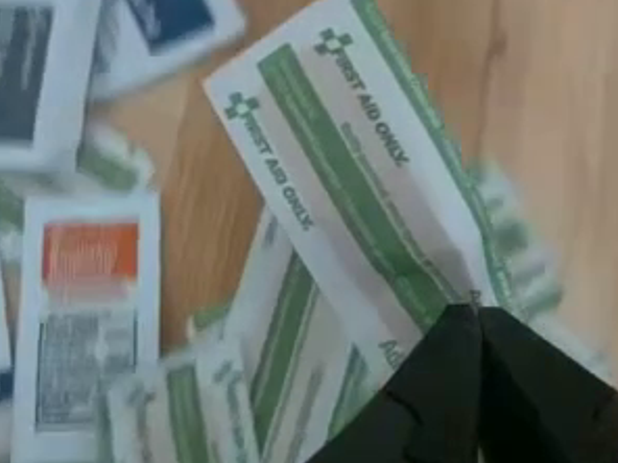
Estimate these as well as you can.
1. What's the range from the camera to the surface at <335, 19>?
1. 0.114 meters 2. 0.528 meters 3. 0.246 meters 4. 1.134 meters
1. 0.114 meters
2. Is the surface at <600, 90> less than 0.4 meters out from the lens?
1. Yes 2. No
1. Yes
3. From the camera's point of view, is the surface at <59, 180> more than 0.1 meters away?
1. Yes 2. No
1. Yes
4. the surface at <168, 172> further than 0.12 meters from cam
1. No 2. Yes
2. Yes
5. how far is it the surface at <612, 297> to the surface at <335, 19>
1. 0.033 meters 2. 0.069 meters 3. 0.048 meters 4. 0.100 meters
4. 0.100 meters
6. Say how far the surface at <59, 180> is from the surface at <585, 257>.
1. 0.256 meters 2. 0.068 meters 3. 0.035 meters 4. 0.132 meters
4. 0.132 meters
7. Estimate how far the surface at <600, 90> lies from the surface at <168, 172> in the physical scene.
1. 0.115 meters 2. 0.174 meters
1. 0.115 meters
